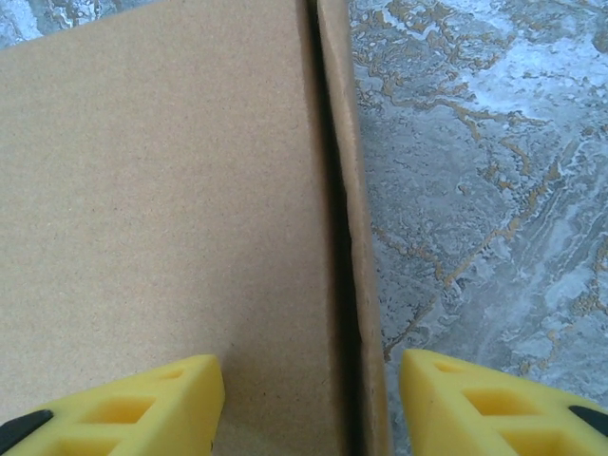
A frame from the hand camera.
The photo places the box @ column 142, row 171 at a depth of one hundred six millimetres.
Measured from the camera, the surface at column 383, row 327 is one hundred thirty-five millimetres away.
The depth of the surface at column 485, row 142 is one hundred thirty-four millimetres.
The box @ column 142, row 171 lies at a distance from the surface at column 387, row 90 of about ninety-six millimetres.
The surface at column 433, row 113 lies at roughly one hundred forty millimetres from the camera.
In the depth comparison of the surface at column 221, row 412 and the surface at column 387, row 90, the closer one is the surface at column 221, row 412.
